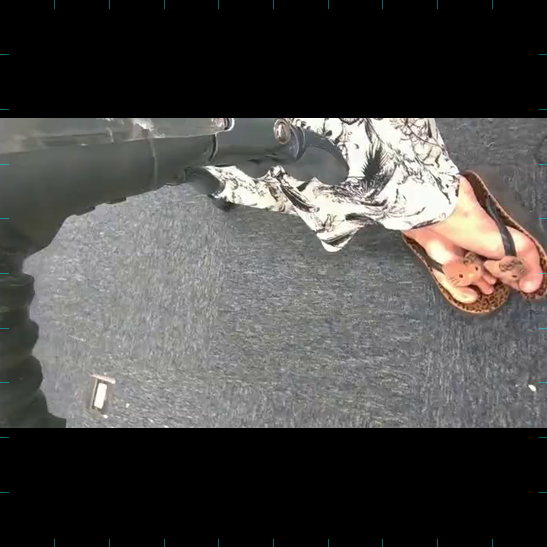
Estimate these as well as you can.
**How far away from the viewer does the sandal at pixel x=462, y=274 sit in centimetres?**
About 44.2 centimetres.

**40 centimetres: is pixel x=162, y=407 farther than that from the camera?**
Yes.

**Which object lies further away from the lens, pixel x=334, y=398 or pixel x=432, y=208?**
Pixel x=334, y=398.

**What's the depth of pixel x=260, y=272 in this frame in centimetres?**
About 74.1 centimetres.

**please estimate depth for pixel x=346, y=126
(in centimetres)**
About 35.6 centimetres.

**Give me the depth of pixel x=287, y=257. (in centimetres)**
About 71.4 centimetres.

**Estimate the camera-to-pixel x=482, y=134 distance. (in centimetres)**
About 56.4 centimetres.

